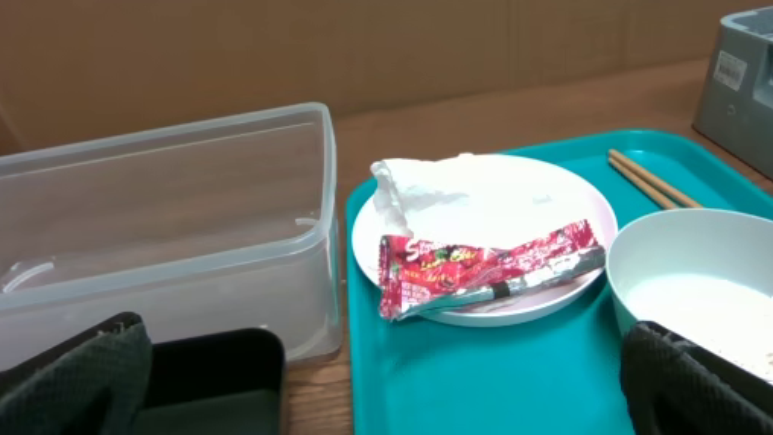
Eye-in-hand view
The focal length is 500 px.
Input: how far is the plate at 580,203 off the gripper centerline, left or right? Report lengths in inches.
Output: 5.6 in to the right
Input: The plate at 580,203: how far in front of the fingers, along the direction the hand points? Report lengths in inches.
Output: 9.7 in
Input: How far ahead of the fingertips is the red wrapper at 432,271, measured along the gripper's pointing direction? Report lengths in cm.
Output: 16.7 cm
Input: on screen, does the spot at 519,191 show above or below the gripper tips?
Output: Above
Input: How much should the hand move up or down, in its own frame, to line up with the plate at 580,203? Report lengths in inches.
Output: 4.5 in down
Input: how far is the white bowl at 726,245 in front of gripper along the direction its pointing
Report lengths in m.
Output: 0.165 m
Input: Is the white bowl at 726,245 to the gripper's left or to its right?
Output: Right
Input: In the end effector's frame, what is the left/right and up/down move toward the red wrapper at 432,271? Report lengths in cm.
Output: 2.7 cm to the right, 11.5 cm down
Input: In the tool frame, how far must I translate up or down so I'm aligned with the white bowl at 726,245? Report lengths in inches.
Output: 3.7 in down
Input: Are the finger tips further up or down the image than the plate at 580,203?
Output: Down
